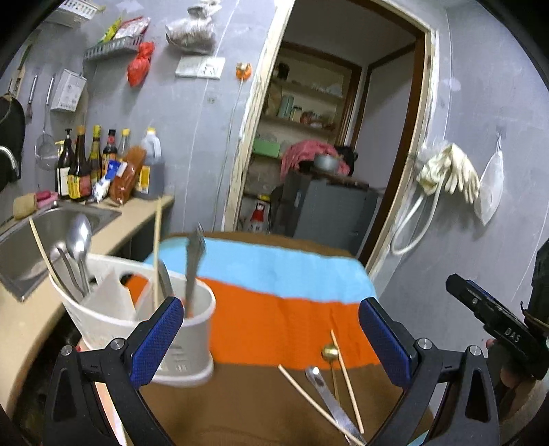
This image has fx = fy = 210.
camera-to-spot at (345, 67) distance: 1454 mm.
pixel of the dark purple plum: Not in frame.
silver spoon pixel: (329, 394)
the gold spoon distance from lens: 277 mm.
